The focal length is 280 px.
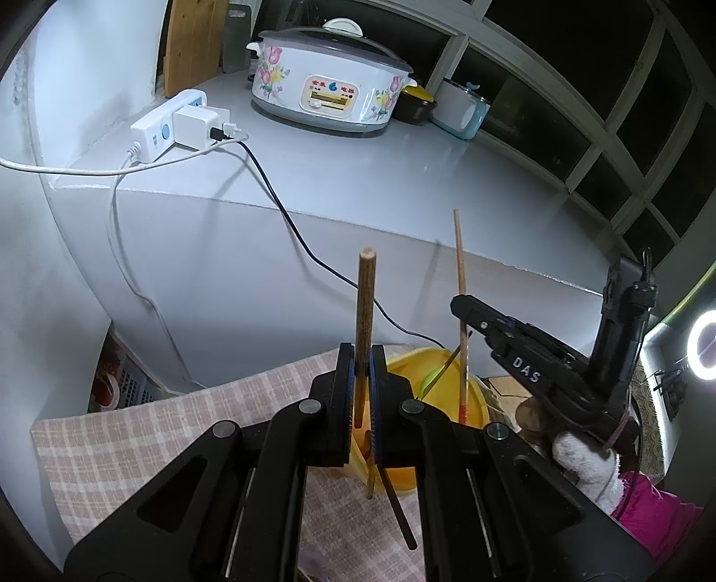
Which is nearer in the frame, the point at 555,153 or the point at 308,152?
the point at 308,152

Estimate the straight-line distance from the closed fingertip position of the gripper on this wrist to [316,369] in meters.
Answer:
0.236

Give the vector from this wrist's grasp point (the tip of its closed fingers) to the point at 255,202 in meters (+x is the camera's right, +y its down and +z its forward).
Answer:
(-0.094, -0.108, 0.105)

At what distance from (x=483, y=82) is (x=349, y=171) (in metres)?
0.820

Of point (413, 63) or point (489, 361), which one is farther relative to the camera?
point (413, 63)

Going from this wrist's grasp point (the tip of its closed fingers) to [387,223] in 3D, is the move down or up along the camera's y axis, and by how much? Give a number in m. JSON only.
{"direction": "up", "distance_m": 0.094}

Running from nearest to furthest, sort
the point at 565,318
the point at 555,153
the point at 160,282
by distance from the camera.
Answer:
the point at 160,282 → the point at 565,318 → the point at 555,153

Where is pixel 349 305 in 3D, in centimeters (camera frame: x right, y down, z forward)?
(-1.1, 3.3, 37.4)

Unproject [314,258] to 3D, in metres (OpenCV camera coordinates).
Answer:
(-0.044, -0.023, 0.279)

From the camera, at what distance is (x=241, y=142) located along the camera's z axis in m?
0.293

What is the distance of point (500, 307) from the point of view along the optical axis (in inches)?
15.62

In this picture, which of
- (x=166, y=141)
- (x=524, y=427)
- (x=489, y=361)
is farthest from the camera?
(x=489, y=361)

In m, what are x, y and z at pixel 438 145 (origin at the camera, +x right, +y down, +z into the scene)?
(0.183, -0.306, 0.549)

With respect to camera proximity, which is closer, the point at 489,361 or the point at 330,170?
the point at 330,170

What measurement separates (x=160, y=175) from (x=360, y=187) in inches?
8.99

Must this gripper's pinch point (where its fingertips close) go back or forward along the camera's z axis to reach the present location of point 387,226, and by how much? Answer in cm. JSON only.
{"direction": "forward", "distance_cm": 14.4}

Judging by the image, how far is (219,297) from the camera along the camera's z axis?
337mm

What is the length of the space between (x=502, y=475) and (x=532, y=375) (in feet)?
0.316

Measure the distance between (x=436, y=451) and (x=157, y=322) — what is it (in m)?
0.495

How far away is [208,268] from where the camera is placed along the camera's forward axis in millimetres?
295

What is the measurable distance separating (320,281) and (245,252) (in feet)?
0.313

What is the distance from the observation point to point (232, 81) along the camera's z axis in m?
0.489

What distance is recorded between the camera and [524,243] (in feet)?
1.243

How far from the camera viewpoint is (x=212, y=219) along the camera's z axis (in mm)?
240

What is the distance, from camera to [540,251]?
15.23 inches

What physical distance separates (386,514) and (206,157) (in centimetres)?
47.2

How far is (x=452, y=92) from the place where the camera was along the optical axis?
1.968ft
